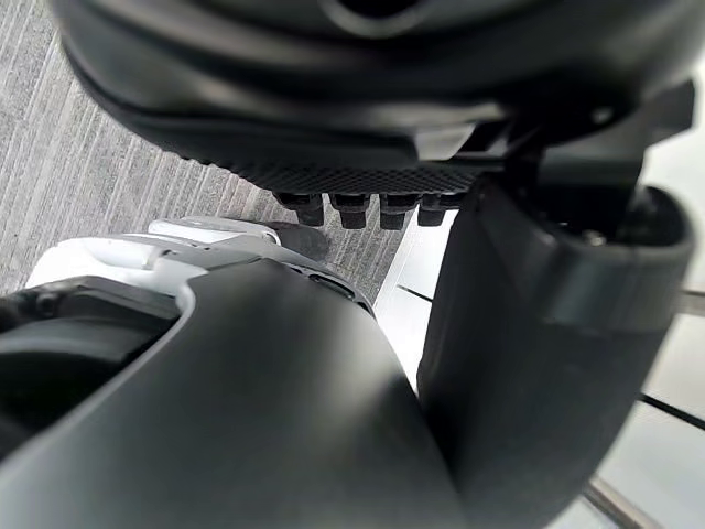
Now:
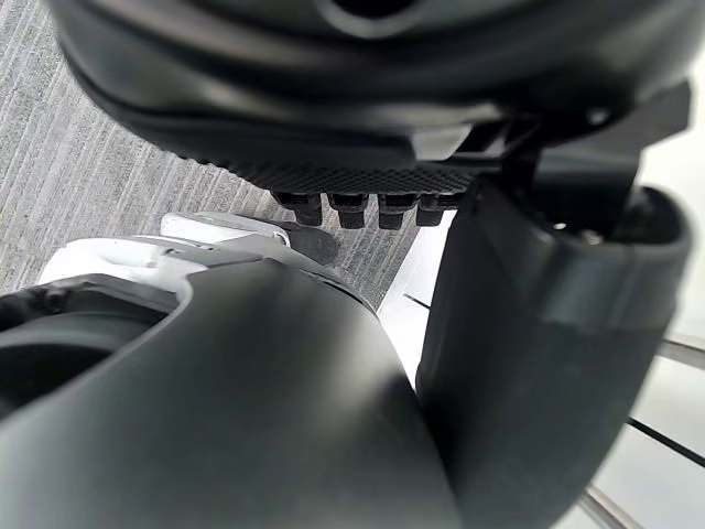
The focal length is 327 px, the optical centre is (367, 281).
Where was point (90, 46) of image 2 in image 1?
on the gripper
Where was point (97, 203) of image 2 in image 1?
[84, 217]
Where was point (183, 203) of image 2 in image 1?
[169, 210]
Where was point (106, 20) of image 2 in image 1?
on the gripper
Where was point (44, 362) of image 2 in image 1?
on the gripper
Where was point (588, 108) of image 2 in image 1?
on the gripper
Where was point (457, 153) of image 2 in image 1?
on the gripper
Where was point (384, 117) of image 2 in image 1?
on the gripper
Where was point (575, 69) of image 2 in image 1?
on the gripper
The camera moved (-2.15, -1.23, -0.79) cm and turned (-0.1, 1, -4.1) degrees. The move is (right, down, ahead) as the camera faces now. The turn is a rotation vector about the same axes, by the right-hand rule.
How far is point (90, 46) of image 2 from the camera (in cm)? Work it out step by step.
In image 1: it moves with the camera, so can't triangulate
Depth ≈ 4.4 cm
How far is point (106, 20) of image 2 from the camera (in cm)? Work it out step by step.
In image 1: it moves with the camera, so can't triangulate
Depth ≈ 4.0 cm
